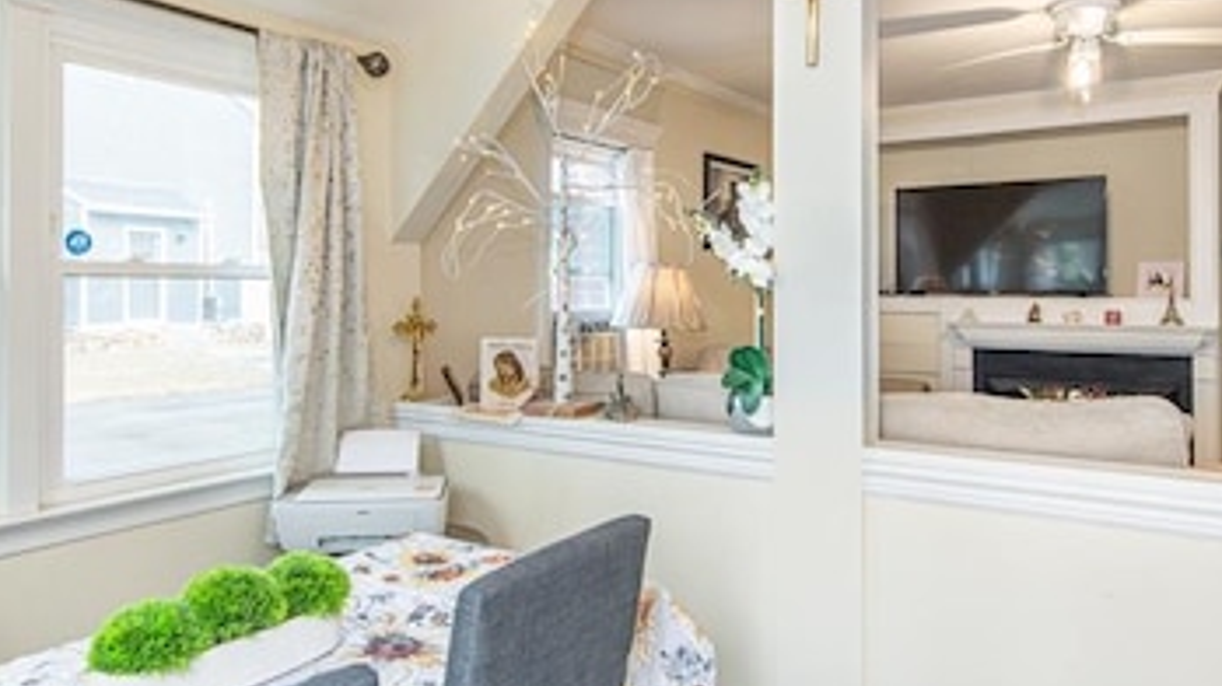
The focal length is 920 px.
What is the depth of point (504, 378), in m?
3.13
